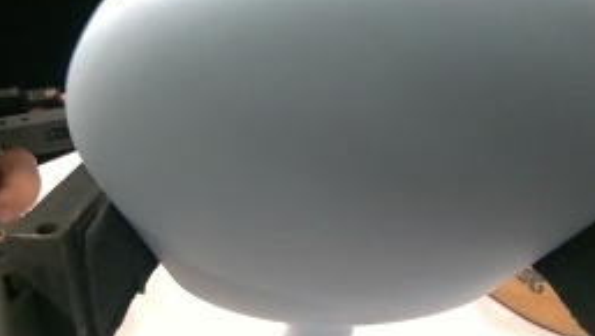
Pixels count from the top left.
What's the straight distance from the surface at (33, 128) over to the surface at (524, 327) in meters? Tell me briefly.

I'd say 0.266 metres.

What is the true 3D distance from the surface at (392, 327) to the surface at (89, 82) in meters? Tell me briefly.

About 0.238 metres.

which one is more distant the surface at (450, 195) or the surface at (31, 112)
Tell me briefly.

The surface at (31, 112), by depth.

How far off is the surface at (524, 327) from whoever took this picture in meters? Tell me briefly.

Somewhere near 0.253 metres.

